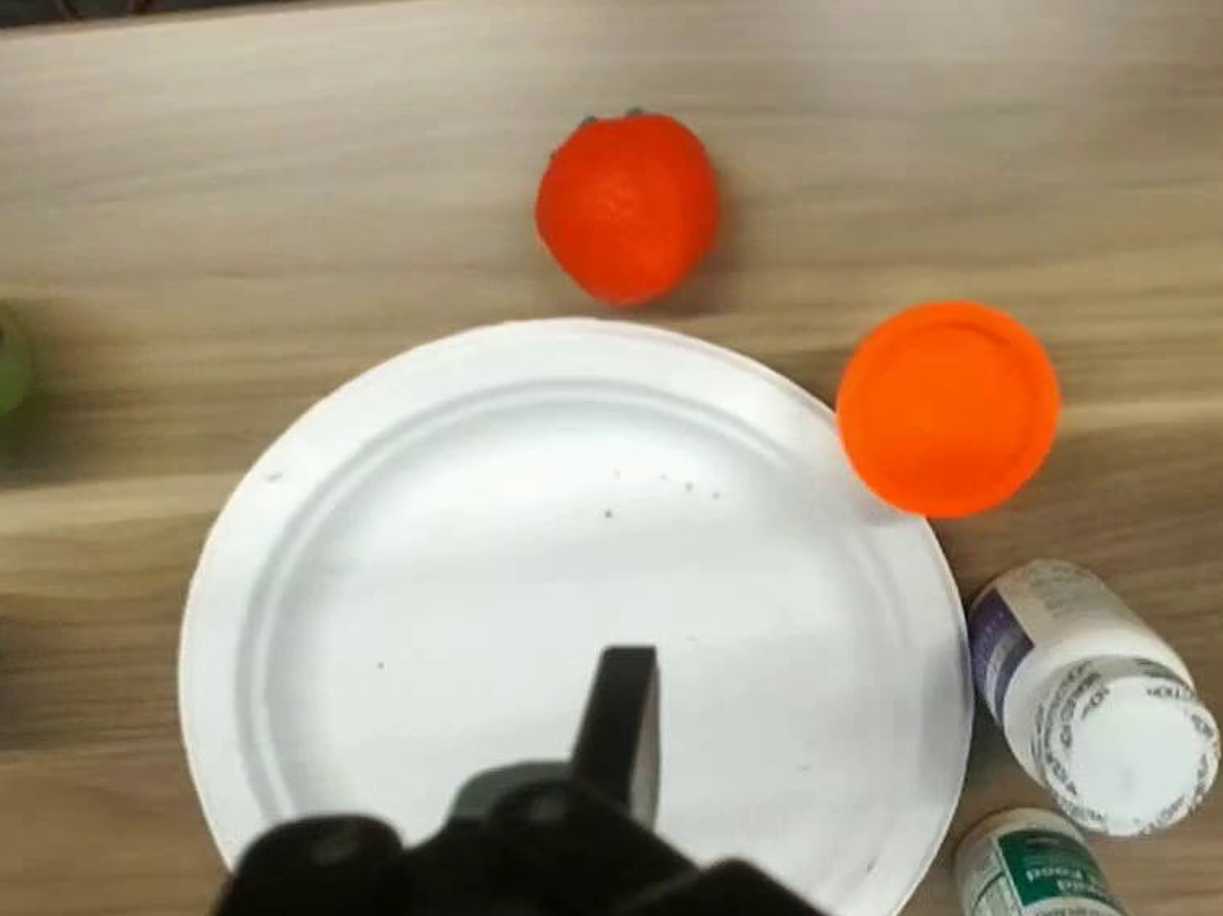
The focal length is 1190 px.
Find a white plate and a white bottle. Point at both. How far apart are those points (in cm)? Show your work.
White plate: at (566, 491), depth: about 33.0 cm
White bottle: at (1093, 702), depth: about 26.4 cm
Difference across the image: about 13.6 cm
Depth difference = 33.0 - 26.4 = 6.6 cm
Distance = sqrt(difference across the image^2 + depth difference^2) = sqrt(13.6^2 + 6.6^2) = 15.1 cm
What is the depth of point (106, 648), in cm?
34.5
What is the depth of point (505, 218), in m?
0.32
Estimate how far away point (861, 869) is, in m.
0.35
